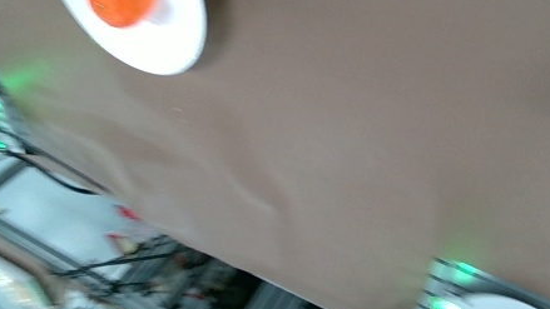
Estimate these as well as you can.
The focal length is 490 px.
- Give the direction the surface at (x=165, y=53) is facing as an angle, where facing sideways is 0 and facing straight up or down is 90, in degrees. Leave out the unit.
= 66
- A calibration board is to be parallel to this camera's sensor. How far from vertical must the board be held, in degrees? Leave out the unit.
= 37
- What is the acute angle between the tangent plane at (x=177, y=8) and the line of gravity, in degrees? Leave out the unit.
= 81
